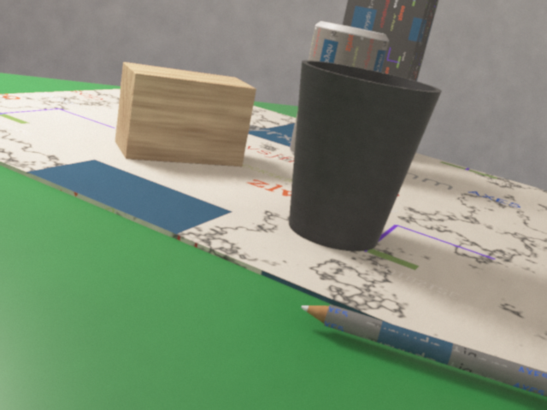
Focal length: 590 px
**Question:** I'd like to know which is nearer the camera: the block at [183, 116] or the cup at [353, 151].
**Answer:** The cup.

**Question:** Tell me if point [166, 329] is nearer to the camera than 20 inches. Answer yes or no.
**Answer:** Yes.

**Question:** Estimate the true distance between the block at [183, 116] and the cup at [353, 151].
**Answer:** 6.6 inches.

